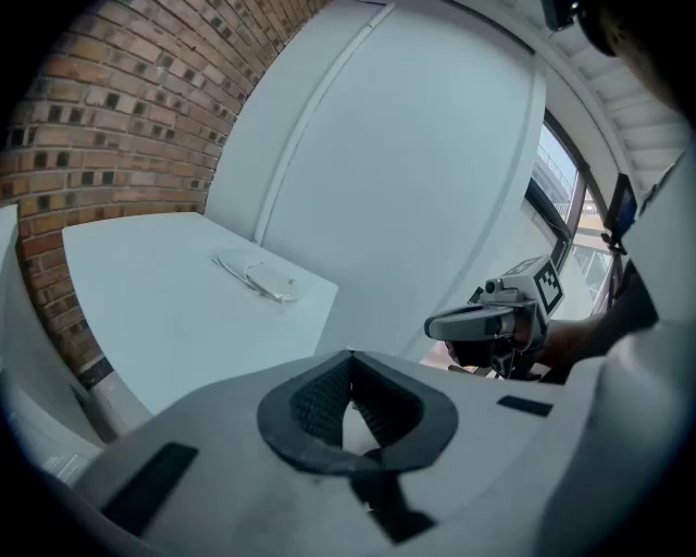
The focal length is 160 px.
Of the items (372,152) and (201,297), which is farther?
(372,152)

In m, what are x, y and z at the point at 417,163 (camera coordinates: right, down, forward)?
(0.273, -0.448, 0.560)

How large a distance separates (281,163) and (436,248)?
74.9 cm

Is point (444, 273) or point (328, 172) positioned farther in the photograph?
point (444, 273)

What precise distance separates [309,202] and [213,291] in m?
0.498

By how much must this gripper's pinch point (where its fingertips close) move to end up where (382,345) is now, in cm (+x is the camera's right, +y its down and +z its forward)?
(16.4, 31.4, 69.5)

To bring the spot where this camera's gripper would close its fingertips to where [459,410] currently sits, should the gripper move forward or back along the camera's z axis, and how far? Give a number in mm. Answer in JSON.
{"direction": "back", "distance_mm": 70}

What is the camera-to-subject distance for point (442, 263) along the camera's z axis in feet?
2.177

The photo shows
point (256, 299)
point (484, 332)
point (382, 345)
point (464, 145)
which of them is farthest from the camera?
point (382, 345)

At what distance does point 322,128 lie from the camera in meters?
0.552

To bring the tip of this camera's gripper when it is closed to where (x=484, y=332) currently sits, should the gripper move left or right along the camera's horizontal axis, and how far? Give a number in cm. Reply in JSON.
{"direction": "right", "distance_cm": 13.4}

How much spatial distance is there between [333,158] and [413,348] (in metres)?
0.960

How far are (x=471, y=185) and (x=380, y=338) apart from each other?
32.72 inches

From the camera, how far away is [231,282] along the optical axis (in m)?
0.372

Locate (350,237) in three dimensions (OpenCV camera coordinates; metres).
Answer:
(0.006, -0.154, 0.673)

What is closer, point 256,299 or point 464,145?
point 256,299

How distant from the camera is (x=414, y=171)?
1.871ft

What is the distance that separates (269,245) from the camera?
0.717m

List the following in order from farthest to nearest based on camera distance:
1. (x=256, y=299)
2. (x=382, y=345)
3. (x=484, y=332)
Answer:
(x=382, y=345) > (x=256, y=299) > (x=484, y=332)

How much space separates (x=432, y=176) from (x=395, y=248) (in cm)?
33.8

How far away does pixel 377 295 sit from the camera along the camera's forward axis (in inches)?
28.77

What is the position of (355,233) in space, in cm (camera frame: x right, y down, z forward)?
(2.4, -17.1, 66.6)

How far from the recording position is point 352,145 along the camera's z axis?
56.5cm

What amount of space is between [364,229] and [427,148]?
0.435 meters

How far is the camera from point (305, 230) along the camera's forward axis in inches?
26.86

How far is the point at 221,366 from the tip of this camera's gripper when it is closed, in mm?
235

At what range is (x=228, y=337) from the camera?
24.3cm
